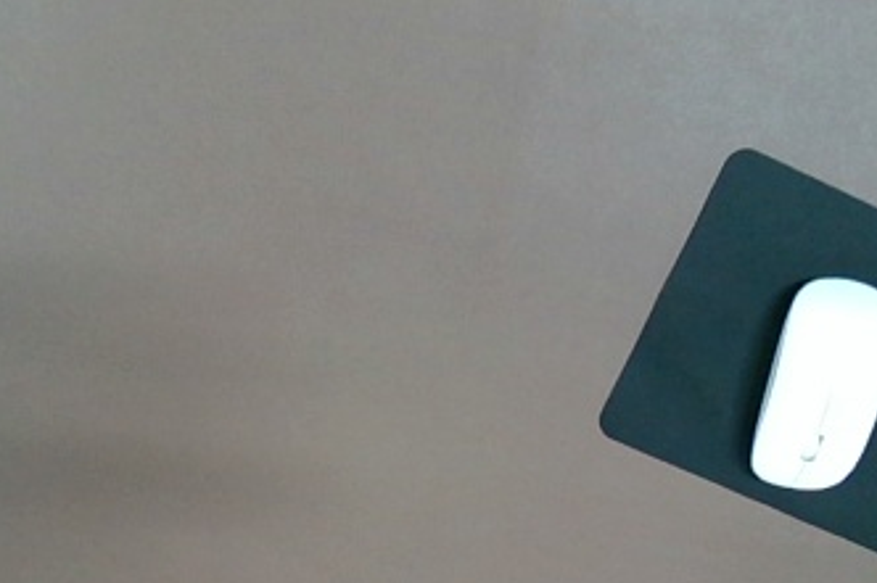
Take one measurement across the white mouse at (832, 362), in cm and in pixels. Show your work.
Physical span ~ 10.9 cm
Opposite edges: (801, 489), (853, 281)
Span in the image = sqrt((853 - 801)**2 + (489 - 281)**2) = 214 px
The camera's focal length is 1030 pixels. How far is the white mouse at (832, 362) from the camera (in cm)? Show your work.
Depth = focal length * physical span / span in the image = 1030 * 10.9 / 214 = 52.5 cm
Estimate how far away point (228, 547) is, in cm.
57.0
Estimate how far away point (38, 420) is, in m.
0.55
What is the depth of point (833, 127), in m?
0.51
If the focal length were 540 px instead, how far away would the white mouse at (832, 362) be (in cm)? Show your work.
Depth = focal length * physical span / span in the image = 540 * 10.9 / 214 = 27.5 cm
